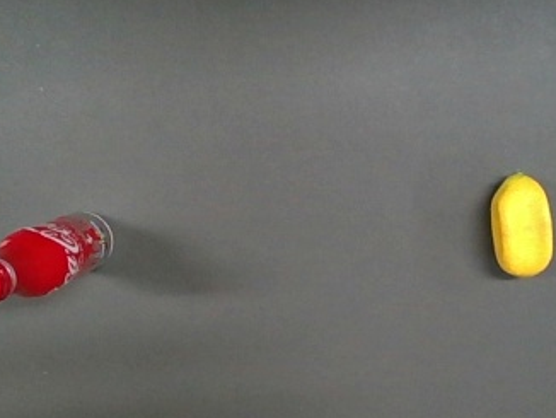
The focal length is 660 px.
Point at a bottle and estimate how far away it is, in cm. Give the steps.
Pixel: (48, 255)
Edges: (24, 227), (46, 292)
Size in the image = √((46 − 24)² + (292 − 227)²) = 69 px
True size ≈ 5.1 cm
Depth = focal length × true size ÷ size in the image = 660 × 5.1 ÷ 69 = 48.8 cm
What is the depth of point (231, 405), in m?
0.614
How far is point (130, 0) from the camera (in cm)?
55.3
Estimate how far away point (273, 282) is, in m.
0.594
